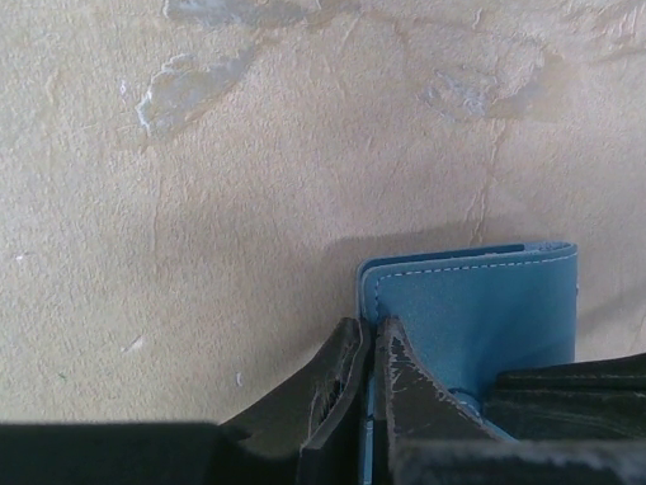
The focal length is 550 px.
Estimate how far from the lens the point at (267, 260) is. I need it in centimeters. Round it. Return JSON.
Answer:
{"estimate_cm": 15}
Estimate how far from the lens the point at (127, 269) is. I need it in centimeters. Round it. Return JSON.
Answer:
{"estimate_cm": 14}
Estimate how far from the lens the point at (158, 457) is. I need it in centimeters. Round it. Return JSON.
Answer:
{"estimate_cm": 3}
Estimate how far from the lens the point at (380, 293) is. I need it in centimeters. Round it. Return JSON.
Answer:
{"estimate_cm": 15}
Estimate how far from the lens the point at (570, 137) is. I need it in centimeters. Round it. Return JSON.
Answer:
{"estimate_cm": 17}
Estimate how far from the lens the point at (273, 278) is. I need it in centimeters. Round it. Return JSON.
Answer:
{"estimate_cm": 15}
